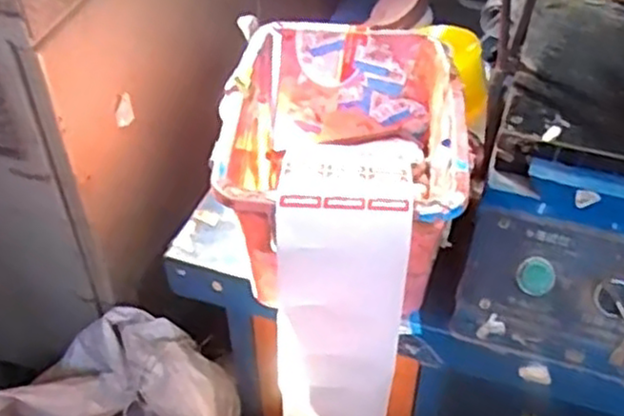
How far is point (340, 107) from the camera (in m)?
0.521
